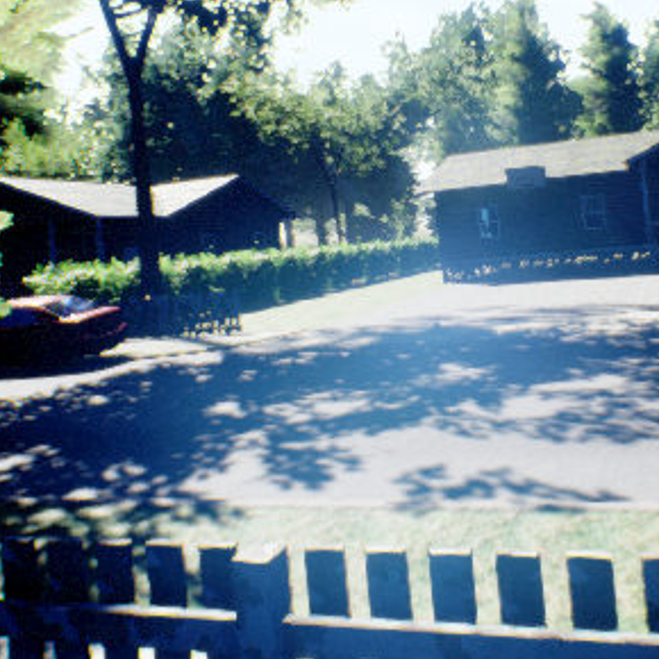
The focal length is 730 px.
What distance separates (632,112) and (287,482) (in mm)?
68757

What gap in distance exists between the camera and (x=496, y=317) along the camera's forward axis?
1878 cm

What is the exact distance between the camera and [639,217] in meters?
30.7

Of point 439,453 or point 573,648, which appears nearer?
point 573,648

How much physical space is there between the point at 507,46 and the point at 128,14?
46.3 m

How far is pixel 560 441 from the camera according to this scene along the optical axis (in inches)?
291

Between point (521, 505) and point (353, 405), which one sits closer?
point (521, 505)

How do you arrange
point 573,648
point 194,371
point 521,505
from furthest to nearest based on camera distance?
point 194,371
point 521,505
point 573,648

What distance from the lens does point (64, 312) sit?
18.5 meters

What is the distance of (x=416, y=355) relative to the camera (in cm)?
1395

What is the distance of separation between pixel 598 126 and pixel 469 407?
6408cm

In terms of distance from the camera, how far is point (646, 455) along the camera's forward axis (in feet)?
21.7

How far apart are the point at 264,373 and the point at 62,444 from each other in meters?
4.22

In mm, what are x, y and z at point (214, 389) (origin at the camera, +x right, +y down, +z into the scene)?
(-1808, 909, 13030)

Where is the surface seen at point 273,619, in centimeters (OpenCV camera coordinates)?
(-13, 81, 231)

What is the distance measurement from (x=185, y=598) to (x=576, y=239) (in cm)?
3220

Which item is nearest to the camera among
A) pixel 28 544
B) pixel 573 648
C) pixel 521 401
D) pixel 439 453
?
pixel 573 648

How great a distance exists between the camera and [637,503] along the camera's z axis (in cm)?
530

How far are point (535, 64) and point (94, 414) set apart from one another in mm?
61233

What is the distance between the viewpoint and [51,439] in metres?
10.9

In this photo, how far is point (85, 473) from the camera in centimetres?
888

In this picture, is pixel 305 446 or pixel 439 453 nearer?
pixel 439 453

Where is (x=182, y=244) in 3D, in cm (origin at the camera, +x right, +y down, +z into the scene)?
(-703, -446, 3781)
